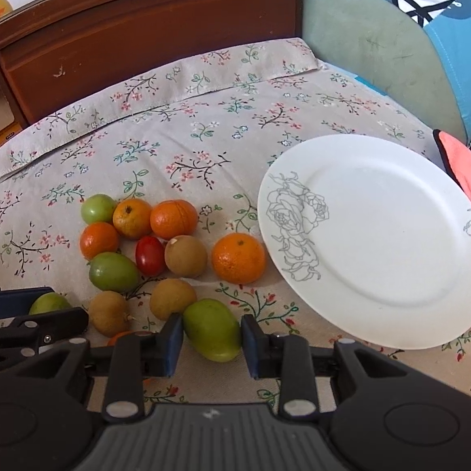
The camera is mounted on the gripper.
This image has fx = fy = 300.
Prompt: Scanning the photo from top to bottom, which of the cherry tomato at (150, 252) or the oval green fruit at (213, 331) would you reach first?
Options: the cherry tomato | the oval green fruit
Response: the cherry tomato

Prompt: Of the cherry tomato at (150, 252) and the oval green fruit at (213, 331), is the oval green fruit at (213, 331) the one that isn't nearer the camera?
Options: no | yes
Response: no

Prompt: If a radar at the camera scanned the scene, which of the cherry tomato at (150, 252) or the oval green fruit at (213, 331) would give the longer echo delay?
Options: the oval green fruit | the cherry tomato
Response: the cherry tomato

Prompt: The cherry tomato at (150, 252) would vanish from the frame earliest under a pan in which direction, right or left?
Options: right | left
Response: right

